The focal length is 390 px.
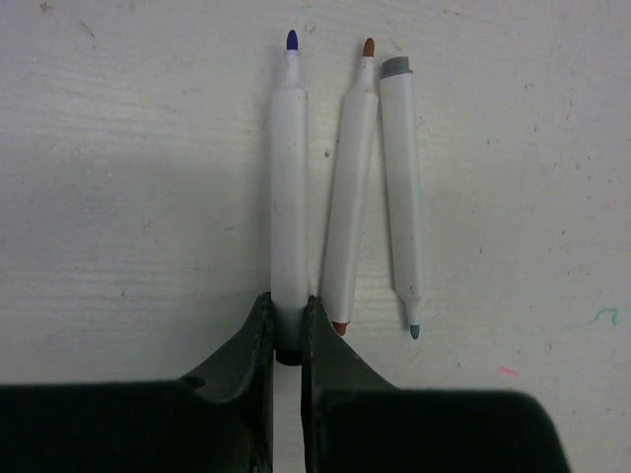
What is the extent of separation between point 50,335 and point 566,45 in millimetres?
235

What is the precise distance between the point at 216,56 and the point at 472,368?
17.0 centimetres

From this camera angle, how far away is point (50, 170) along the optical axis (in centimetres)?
12.7

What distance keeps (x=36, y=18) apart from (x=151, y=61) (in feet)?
0.113

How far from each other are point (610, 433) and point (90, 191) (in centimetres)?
27.7

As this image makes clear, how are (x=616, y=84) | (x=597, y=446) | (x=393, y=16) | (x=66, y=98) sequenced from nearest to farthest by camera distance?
1. (x=66, y=98)
2. (x=393, y=16)
3. (x=616, y=84)
4. (x=597, y=446)

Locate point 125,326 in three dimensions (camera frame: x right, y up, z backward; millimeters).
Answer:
(-72, -32, -141)

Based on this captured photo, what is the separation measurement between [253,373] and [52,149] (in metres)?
0.107

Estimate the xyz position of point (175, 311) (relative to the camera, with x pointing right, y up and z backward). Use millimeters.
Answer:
(-55, -27, -144)

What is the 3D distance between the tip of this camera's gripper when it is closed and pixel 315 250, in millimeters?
21

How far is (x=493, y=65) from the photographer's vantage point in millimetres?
157

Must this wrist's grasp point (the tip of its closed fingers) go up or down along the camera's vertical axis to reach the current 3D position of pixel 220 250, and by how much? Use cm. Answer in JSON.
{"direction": "up", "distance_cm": 2.0}

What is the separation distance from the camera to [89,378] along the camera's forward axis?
141 millimetres

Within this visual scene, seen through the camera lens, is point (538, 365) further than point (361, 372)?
Yes

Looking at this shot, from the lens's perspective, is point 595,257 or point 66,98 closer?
point 66,98

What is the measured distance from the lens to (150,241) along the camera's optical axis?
0.453 feet

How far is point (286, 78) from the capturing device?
13.3 cm

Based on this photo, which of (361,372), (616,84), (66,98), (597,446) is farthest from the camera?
(597,446)

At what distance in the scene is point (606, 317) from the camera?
0.634 feet

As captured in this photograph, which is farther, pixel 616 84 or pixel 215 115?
pixel 616 84

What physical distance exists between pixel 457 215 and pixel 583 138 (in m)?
0.071

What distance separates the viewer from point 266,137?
0.142 meters

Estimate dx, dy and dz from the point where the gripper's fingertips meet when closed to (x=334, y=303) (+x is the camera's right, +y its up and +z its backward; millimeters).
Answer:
(13, -1, -4)

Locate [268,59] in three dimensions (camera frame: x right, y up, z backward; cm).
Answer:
(-1.9, 6.5, -13.7)

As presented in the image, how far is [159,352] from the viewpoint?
0.476 ft

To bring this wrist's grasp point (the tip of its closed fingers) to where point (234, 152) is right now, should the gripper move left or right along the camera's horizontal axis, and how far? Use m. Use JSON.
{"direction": "left", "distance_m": 0.024}

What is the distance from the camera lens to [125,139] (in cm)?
13.1
